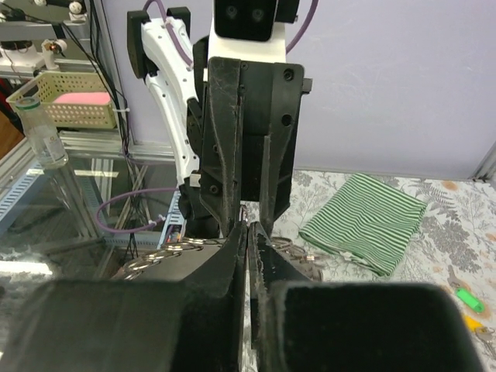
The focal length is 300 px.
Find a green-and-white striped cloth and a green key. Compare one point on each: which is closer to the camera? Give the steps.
Green-and-white striped cloth: at (367, 224), depth ≈ 66.4 cm
Green key: at (463, 294), depth ≈ 55.7 cm
Compare the depths: 55.7 < 66.4
Answer: green key
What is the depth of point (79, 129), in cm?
89.4
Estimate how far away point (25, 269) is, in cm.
54.1
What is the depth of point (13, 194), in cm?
67.4
